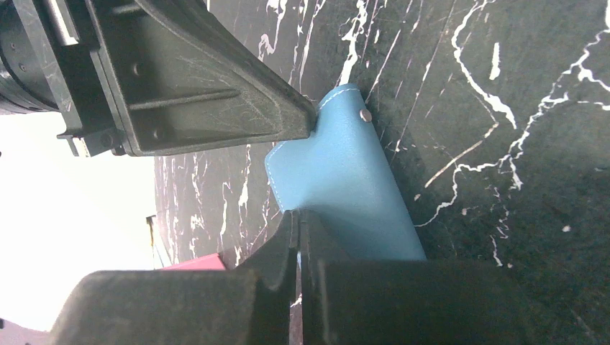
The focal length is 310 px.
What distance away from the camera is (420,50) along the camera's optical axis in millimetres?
119

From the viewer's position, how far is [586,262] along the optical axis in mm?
88

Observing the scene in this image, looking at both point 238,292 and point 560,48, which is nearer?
point 238,292

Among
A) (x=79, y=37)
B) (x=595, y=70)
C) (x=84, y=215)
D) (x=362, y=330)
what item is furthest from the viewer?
(x=84, y=215)

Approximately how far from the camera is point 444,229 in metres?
0.12

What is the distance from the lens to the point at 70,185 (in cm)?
61.3

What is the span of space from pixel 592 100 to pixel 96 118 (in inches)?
7.03

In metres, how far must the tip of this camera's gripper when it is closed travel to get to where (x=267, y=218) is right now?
0.10

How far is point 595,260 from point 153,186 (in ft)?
2.29

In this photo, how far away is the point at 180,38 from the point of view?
13.2 cm

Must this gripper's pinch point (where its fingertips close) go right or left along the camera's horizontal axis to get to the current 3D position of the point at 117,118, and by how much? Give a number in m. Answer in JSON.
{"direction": "left", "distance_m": 0.078}

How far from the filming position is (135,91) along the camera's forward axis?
0.450 feet

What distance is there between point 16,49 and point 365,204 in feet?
0.55

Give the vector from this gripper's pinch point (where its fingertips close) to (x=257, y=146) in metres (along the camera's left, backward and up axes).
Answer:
(0.029, -0.091, 0.040)

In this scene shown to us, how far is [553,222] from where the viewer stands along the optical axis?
9.3cm

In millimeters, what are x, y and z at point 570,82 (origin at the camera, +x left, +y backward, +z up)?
(-73, -85, 26)

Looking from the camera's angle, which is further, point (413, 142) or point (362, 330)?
point (413, 142)

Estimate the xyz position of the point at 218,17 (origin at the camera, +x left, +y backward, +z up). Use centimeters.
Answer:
(7.4, -26.2, 13.4)

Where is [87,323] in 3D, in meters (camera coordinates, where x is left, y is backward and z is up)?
(0.021, -0.030, -0.014)

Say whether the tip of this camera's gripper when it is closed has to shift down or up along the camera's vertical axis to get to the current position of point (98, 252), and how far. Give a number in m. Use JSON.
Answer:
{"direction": "down", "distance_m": 0.163}

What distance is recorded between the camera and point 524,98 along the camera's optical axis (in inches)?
3.70

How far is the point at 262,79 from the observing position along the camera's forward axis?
0.13m

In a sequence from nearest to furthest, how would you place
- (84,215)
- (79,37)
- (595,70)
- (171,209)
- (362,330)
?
(362,330) < (595,70) < (79,37) < (171,209) < (84,215)

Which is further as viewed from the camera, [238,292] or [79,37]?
[79,37]

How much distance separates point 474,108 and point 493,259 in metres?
0.05

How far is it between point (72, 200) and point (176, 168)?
33.7cm

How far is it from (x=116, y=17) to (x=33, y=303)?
0.86 metres
